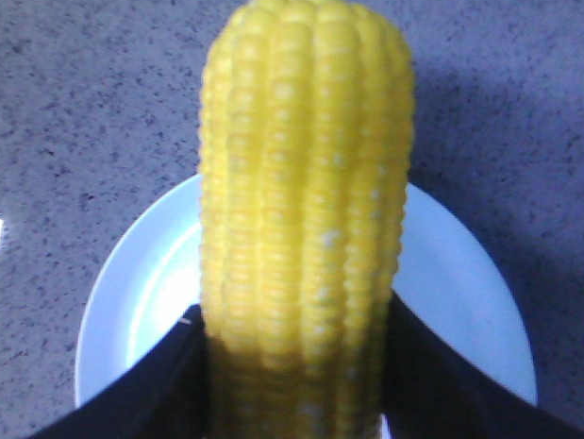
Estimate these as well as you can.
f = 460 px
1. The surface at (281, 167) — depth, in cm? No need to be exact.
The z-distance from the camera to the surface at (281, 167) is 8 cm.
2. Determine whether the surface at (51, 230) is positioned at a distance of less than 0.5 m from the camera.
Yes
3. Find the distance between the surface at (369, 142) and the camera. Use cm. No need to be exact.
In this image, the depth of the surface at (369, 142) is roughly 9 cm.
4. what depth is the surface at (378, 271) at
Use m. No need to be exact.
In this image, the depth of the surface at (378, 271) is roughly 0.09 m.
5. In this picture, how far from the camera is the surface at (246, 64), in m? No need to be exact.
The camera sees the surface at (246, 64) at a depth of 0.08 m.
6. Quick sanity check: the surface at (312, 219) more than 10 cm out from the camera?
No
